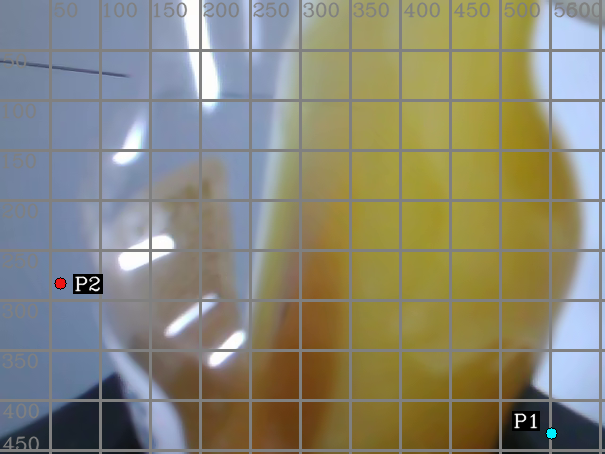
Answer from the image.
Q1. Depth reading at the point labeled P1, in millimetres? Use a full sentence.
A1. The point labeled P1 sits 65 mm from the camera.

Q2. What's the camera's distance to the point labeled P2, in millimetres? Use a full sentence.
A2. The camera sees the point labeled P2 at a depth of 394 mm.

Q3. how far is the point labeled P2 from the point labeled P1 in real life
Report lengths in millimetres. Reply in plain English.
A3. Straight-line distance, the point labeled P1 to the point labeled P2: 409 mm.

